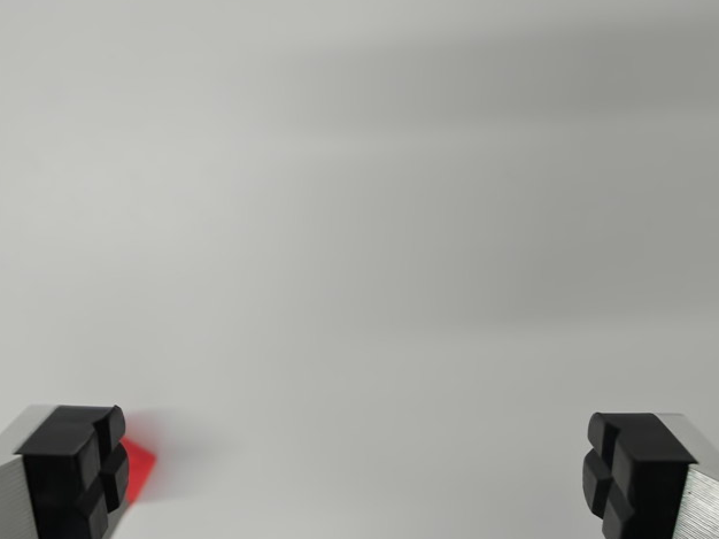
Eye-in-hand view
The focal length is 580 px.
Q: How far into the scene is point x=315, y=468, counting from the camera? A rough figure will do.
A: 46 centimetres
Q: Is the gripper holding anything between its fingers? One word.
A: No
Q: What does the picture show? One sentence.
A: Two black-tipped gripper fingers are spread open above a plain light grey surface, with a red object partly hidden behind the left finger.
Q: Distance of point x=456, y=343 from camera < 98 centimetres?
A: yes
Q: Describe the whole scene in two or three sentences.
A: A plain, pale grey surface with soft shadows fills most of the view. Two gripper fingers with black tips stand apart at the bottom left and bottom right. A bit of a red object peeks out from behind the left finger.
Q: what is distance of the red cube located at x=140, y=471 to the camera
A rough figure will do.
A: 43 centimetres
